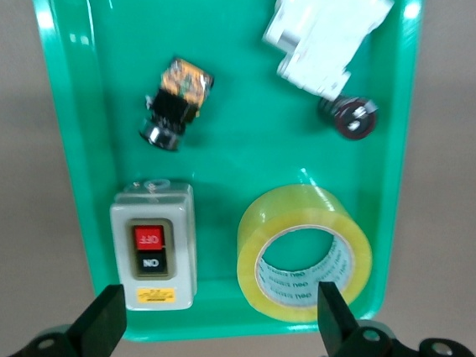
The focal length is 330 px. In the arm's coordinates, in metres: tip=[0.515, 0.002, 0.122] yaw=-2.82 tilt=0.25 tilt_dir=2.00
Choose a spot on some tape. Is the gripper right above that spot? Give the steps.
Tape: at (279, 289)
Spot straight below the gripper: (227, 189)
Error right in the picture ~ 0.043 m
Error up in the picture ~ -0.085 m
Picture right, in the arm's axes = (cos(yaw), sin(yaw)) = (cos(-2.82), sin(-2.82)) = (-0.949, -0.316)
Picture up, in the arm's axes = (-sin(yaw), cos(yaw)) = (0.316, -0.949)
Move = error right * picture right + error up * picture up = 0.043 * (-0.949, -0.316) + (-0.085) * (0.316, -0.949) = (-0.068, 0.067) m
Goal = tip + move = (0.515, 0.002) + (-0.068, 0.067) = (0.447, 0.069) m
Length of the move = sqrt((-0.068)**2 + 0.067**2) = 0.095 m
Lined up (within 0.02 m)? 0.095 >= 0.02, so no
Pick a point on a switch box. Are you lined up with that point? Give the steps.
Switch box: at (152, 213)
Spot straight below the gripper: (227, 189)
Error right in the picture ~ -0.052 m
Error up in the picture ~ 0.006 m (measured in the arm's xy plane; from this camera angle, the point appears below the landing spot)
Picture right, in the arm's axes = (cos(yaw), sin(yaw)) = (cos(-2.82), sin(-2.82)) = (-0.949, -0.316)
Picture up, in the arm's axes = (-sin(yaw), cos(yaw)) = (0.316, -0.949)
Move = error right * picture right + error up * picture up = -0.052 * (-0.949, -0.316) + 0.006 * (0.316, -0.949) = (0.051, 0.011) m
Goal = tip + move = (0.515, 0.002) + (0.051, 0.011) = (0.566, 0.013) m
Length of the move = sqrt(0.051**2 + 0.011**2) = 0.052 m
Lined up (within 0.02 m)? 0.052 >= 0.02, so no
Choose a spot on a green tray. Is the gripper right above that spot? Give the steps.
Green tray: at (115, 19)
Spot straight below the gripper: (227, 189)
Error right in the picture ~ -0.076 m
Error up in the picture ~ 0.138 m
Picture right, in the arm's axes = (cos(yaw), sin(yaw)) = (cos(-2.82), sin(-2.82)) = (-0.949, -0.316)
Picture up, in the arm's axes = (-sin(yaw), cos(yaw)) = (0.316, -0.949)
Move = error right * picture right + error up * picture up = -0.076 * (-0.949, -0.316) + 0.138 * (0.316, -0.949) = (0.116, -0.107) m
Goal = tip + move = (0.515, 0.002) + (0.116, -0.107) = (0.631, -0.105) m
Length of the move = sqrt(0.116**2 + (-0.107)**2) = 0.158 m
Lined up (within 0.02 m)? 0.158 >= 0.02, so no
